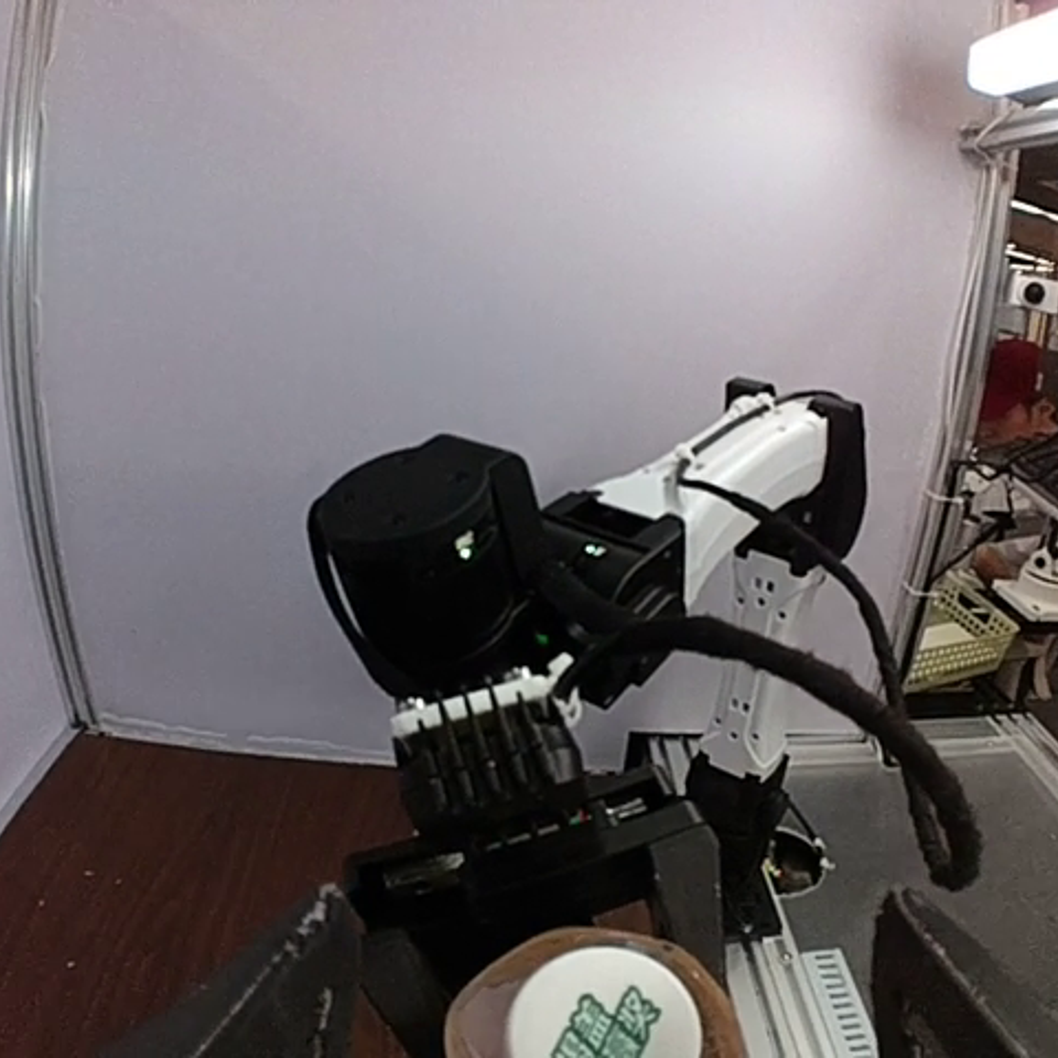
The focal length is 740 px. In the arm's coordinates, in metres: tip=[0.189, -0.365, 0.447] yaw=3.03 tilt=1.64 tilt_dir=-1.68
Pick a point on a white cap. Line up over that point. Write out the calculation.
White cap: at (596, 992)
Where the gripper would land: (611, 975)
Gap right in the picture ~ -0.003 m
Gap up in the picture ~ -0.002 m
Picture right, in the arm's axes = (cos(yaw), sin(yaw)) = (cos(3.03), sin(3.03)) = (-0.994, 0.111)
Picture up, in the arm's axes = (-sin(yaw), cos(yaw)) = (-0.111, -0.994)
Move = gap right * picture right + gap up * picture up = -0.003 * (-0.994, 0.111) + (-0.002) * (-0.111, -0.994) = (0.003, 0.002) m
Goal = tip + move = (0.189, -0.365) + (0.003, 0.002) = (0.192, -0.363) m
Distance to move = sqrt(0.003**2 + 0.002**2) = 0.004 m
Lined up before moving (within 0.02 m)? 0.004 < 0.02, so yes
